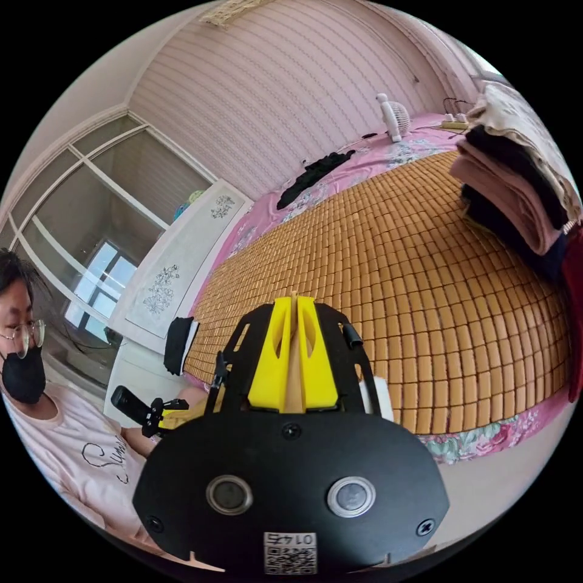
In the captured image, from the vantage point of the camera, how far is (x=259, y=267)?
83.0 centimetres

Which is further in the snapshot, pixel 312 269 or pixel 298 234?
pixel 298 234

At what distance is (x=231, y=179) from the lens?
1.846 metres

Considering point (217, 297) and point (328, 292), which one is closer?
point (328, 292)

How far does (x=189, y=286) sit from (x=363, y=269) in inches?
56.67

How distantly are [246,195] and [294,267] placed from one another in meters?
2.002

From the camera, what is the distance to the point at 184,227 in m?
1.405

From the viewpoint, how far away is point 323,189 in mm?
895

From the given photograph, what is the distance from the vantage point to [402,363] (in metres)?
0.250

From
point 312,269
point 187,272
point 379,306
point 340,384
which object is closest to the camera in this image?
point 340,384

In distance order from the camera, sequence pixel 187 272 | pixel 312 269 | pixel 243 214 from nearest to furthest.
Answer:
pixel 312 269
pixel 187 272
pixel 243 214

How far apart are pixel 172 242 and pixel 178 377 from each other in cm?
123.3

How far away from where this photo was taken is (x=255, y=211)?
1.682m

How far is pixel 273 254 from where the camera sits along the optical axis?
81.4 cm

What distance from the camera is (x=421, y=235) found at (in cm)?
34.2

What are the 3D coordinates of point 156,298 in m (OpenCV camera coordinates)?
(-1.099, 0.008, 1.135)

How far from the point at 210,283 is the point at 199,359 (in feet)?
2.420

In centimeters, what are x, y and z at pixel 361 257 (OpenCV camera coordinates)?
(19.6, -11.3, 44.6)

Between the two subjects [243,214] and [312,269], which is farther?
[243,214]

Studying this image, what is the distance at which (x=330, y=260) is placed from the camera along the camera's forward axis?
52.8 centimetres

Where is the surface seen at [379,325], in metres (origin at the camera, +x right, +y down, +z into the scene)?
(0.179, 0.057, 0.317)

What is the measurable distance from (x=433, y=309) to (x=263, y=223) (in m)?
1.263

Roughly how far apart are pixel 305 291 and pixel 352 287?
0.159 m
